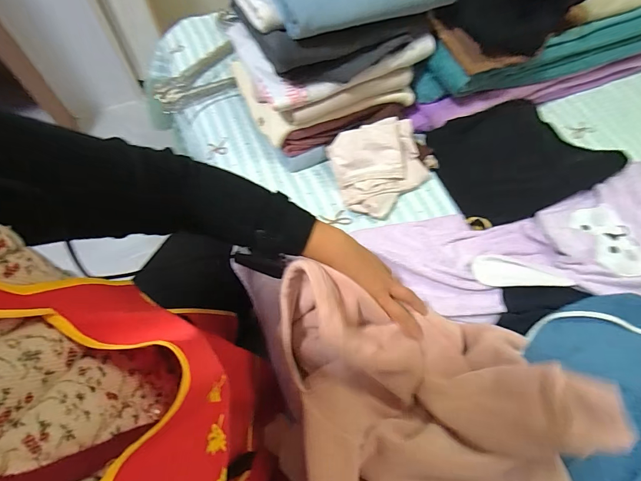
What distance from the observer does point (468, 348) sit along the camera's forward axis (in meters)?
0.500

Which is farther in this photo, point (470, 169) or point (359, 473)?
point (470, 169)

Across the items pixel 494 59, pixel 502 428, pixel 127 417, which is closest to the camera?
pixel 127 417

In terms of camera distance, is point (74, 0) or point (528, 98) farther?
point (74, 0)

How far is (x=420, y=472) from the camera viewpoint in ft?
1.342

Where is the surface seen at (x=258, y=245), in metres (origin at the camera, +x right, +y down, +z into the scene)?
(-0.079, 0.006, 0.442)

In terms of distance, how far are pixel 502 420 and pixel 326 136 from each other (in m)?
0.555

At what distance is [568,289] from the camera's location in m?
0.580

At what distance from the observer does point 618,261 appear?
23.12 inches

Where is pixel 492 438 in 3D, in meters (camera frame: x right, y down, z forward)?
(0.197, 0.227, 0.404)

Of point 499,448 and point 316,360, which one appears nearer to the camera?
point 499,448

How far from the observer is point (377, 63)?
62.7 centimetres

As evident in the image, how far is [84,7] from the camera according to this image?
4.236 feet

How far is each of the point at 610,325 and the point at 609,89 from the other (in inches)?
26.58

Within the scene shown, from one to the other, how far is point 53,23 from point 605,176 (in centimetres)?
176.5

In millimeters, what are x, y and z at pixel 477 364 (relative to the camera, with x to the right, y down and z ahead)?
(216, 171, 488)

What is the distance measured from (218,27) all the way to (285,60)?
1.662ft

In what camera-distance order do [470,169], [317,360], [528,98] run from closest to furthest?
[317,360] → [470,169] → [528,98]

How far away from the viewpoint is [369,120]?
2.345 feet

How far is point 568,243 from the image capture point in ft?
1.999

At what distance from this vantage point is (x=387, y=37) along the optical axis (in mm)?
607

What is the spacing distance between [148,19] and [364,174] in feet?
4.082

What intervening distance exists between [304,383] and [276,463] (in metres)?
0.169
